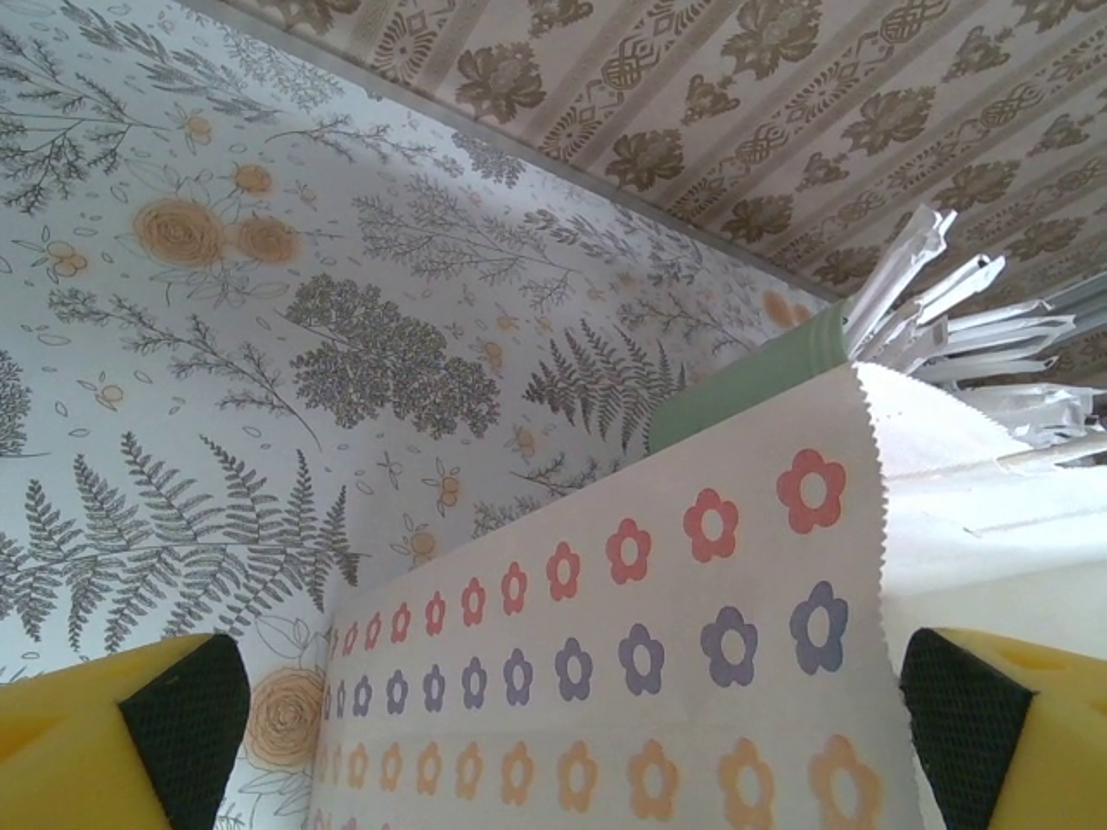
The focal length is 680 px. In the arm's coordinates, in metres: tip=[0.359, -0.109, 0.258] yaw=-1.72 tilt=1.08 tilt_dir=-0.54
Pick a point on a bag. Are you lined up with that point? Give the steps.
Bag: at (727, 571)
Going straight down, the gripper lands at: (226, 741)
Offset right in the image ≈ 0.035 m
Offset up in the image ≈ 0.018 m
Image right, in the arm's axes = (cos(yaw), sin(yaw)) = (cos(-1.72), sin(-1.72)) = (-0.149, -0.989)
Image up, in the arm's axes = (-sin(yaw), cos(yaw)) = (0.989, -0.149)
Move = offset right × image right + offset up × image up = 0.035 × (-0.149, -0.989) + 0.018 × (0.989, -0.149) = (0.013, -0.037) m
Goal = tip + move = (0.359, -0.109) + (0.013, -0.037) = (0.372, -0.146) m
Length of the move = √(0.013² + (-0.037)²) = 0.039 m
Lined up (within 0.02 m)? 0.039 ≥ 0.02, so no
